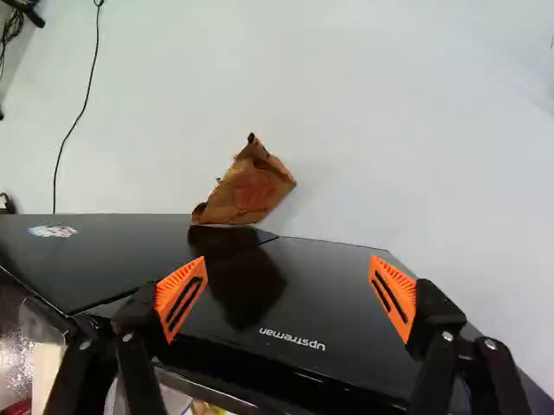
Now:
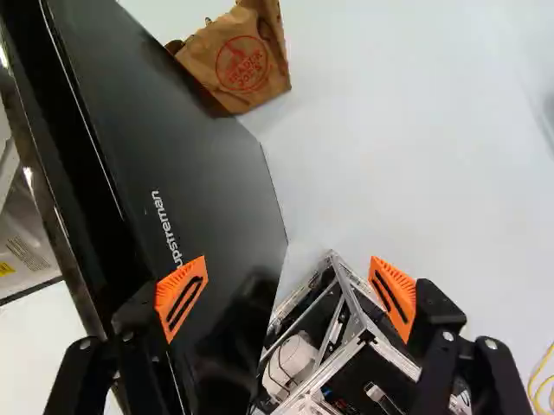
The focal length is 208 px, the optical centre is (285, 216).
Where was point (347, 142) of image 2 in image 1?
[363, 211]
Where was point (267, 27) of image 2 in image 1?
[262, 162]
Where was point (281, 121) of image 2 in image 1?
[297, 212]
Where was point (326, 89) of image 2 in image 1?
[327, 174]
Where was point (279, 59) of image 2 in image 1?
[279, 174]
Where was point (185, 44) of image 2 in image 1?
[207, 203]
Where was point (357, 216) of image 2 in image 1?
hidden
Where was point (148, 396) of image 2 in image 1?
on the gripper
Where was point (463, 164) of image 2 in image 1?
[495, 194]
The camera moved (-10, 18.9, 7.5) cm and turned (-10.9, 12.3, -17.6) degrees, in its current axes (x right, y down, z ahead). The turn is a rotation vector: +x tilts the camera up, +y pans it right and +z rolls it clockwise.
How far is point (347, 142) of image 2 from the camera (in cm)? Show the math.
In image 1: (363, 211)
Lens distortion: small
With the camera's turn undone = (363, 211) rotated by (10.9, -12.3, 17.6) degrees = (320, 189)
Shift in y = 189 - 142 = 47 px
Pixels from centre = 189 - 216 = -27 px
Depth = (focal length * move down - pixels from centre * move ahead) / shift = (208 * 18.9 - (-27) * 7.5) / 47 = (3931.2 - (-202.5)) / 47 = 4133.7 / 47 = 88.0 cm
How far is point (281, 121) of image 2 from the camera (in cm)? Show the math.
In image 1: (297, 212)
Lens distortion: small
With the camera's turn undone = (297, 212) rotated by (10.9, -12.3, 17.6) degrees = (259, 169)
Shift in y = 169 - 121 = 48 px
Pixels from centre = 169 - 216 = -47 px
Depth = (focal length * move down - pixels from centre * move ahead) / shift = (208 * 18.9 - (-47) * 7.5) / 48 = (3931.2 - (-352.5)) / 48 = 4283.7 / 48 = 89.2 cm
